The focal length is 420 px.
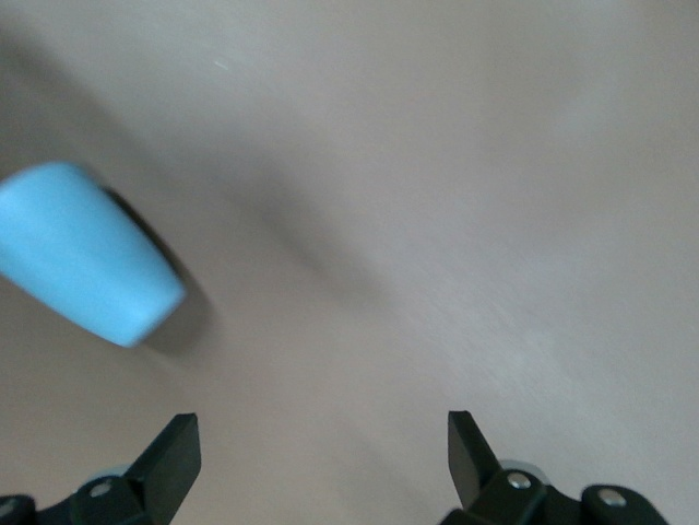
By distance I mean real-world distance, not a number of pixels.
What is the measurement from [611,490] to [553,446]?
0.252m

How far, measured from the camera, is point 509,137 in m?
0.291

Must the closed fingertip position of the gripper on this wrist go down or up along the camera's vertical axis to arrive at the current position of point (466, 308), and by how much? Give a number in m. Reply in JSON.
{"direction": "up", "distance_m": 0.028}

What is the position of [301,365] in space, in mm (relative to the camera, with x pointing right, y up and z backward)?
(-37, -75, -311)

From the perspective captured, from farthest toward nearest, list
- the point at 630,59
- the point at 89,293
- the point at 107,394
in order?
the point at 107,394
the point at 630,59
the point at 89,293

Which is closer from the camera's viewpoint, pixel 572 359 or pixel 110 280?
pixel 110 280

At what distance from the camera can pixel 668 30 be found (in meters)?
0.280

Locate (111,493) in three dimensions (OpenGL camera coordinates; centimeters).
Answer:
(-5.8, -5.5, -10.1)

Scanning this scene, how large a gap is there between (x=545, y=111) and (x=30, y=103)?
1.181 ft

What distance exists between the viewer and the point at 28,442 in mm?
320

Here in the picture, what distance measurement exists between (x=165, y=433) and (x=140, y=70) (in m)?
0.262

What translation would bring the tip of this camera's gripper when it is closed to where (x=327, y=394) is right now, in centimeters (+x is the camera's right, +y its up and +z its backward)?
(-0.8, -3.6, -14.9)

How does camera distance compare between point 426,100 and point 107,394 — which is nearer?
point 426,100

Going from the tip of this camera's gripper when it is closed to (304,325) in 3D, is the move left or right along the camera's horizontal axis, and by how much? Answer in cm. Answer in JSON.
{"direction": "left", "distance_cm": 2.4}

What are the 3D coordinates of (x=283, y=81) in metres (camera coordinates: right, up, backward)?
(-0.047, 0.126, -0.290)

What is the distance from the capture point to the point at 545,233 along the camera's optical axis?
0.298m

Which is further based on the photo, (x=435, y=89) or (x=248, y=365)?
(x=248, y=365)

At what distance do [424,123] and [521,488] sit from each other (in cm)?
24.4

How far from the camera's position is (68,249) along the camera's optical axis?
0.240 metres

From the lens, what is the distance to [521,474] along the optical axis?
0.105 m

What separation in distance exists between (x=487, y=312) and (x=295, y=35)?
9.25 inches

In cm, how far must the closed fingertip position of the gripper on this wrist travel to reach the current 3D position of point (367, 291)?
14.8

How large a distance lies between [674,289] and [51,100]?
462mm

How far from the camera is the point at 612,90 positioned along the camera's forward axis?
0.939ft

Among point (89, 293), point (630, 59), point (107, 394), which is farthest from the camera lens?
point (107, 394)

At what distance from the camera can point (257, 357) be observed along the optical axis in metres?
0.311

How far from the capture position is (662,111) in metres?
0.286
